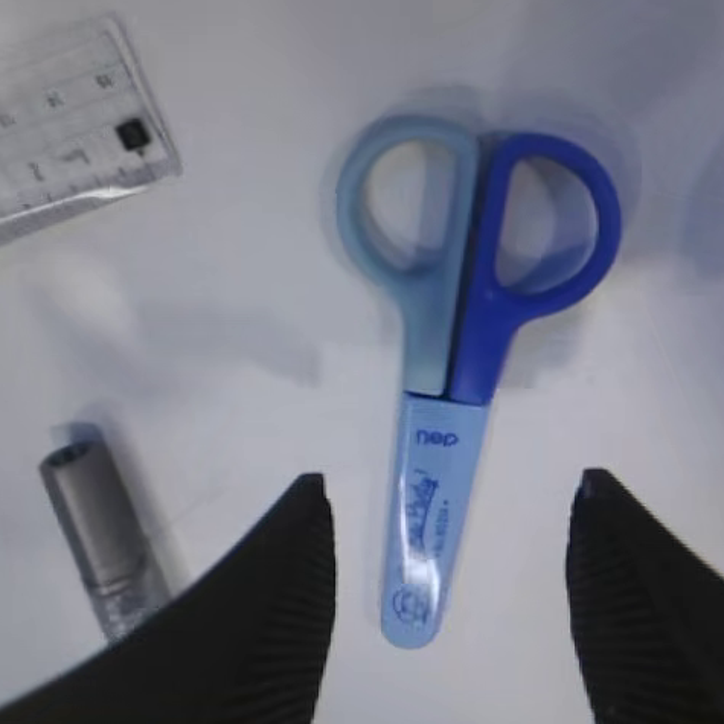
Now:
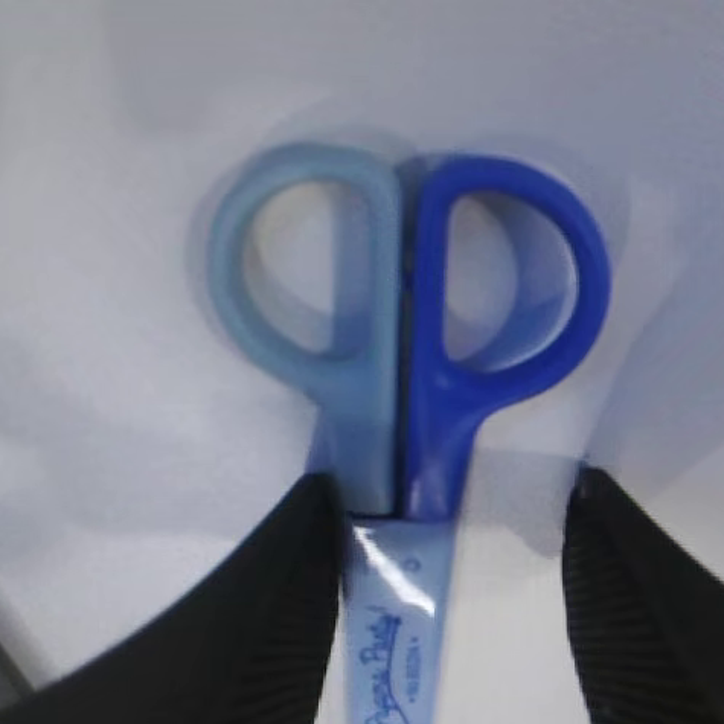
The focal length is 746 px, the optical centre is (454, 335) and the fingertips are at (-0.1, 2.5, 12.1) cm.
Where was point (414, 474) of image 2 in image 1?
[462, 366]
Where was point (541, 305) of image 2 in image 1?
[570, 249]
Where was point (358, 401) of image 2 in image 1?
[429, 307]
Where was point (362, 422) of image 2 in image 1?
[428, 323]
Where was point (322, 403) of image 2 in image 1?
[402, 309]
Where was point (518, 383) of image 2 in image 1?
[546, 302]
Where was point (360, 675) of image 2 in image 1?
[402, 525]
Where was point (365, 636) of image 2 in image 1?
[409, 493]
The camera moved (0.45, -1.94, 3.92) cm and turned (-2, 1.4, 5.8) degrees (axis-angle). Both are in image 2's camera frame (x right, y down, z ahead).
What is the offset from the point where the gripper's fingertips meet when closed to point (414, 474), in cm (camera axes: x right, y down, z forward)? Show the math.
Same point in image 1: (462, 366)
Lens distortion: small
Corrected for the turn = (462, 366) rotated by (2, -1.4, -5.8) degrees = (446, 340)
Parallax in y = 340 - 474 = -134 px
Pixels from centre = 340 - 335 = 5 px
Depth = (focal length × move down - pixels from centre × move ahead) / parallax = (746 × (-1.94) - 5 × 3.92) / (-134) = (-1447.24 - 19.6) / (-134) = -1466.84 / (-134) = 10.9 cm
Right of the camera = (x - centre x) × depth / focal length = (414 - 454) × 10.9 / 746 = -0.6 cm
Down from the camera = (y - centre y) × depth / focal length = (474 - 335) × 10.9 / 746 = 2.0 cm
From the fingertips = (right, down, depth) - fingertips = (-0.6, 2.0, 10.9) - (-0.1, 2.5, 12.1) = (-0.5, -0.5, -1.2) cm
Between the fingers? yes
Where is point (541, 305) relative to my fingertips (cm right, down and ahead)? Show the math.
Same point in image 1: (570, 249)
Lens distortion: small
Corrected for the turn = (570, 249) rotated by (2, -1.4, -5.8) degrees = (541, 212)
Parallax in y = 212 - 305 = -93 px
Pixels from centre = 212 - 335 = -123 px
Depth = (focal length × move down - pixels from centre × move ahead) / parallax = (746 × (-1.94) - (-123) × 3.92) / (-93) = (-1447.24 - (-482.16)) / (-93) = -965.08 / (-93) = 10.4 cm
Right of the camera = (x - centre x) × depth / focal length = (541 - 454) × 10.4 / 746 = 1.2 cm
Down from the camera = (y - centre y) × depth / focal length = (305 - 335) × 10.4 / 746 = -0.4 cm
From the fingertips = (right, down, depth) - fingertips = (1.2, -0.4, 10.4) - (-0.1, 2.5, 12.1) = (1.3, -2.9, -1.7) cm
Between the fingers? no
